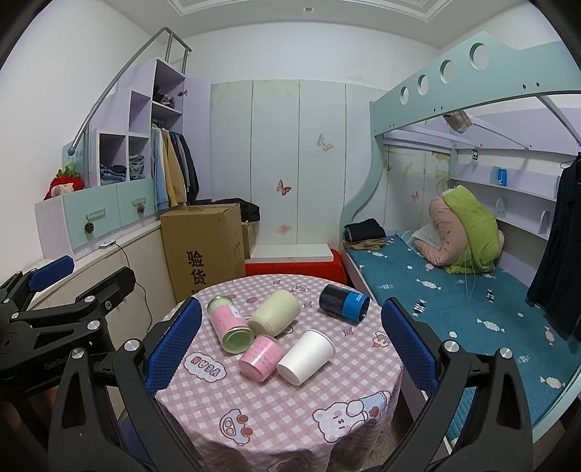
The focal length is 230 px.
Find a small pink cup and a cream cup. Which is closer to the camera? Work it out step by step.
Small pink cup: pixel (261, 357), depth ~ 33.0 cm
Cream cup: pixel (274, 313), depth ~ 44.0 cm
Comparison: 33.0 < 44.0
Closer to the camera: small pink cup
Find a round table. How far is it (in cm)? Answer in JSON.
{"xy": [290, 418], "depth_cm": 25.7}
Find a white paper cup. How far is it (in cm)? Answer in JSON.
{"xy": [306, 356], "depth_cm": 32.9}
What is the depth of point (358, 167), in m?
1.81
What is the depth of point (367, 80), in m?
1.59
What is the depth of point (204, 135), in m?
1.65
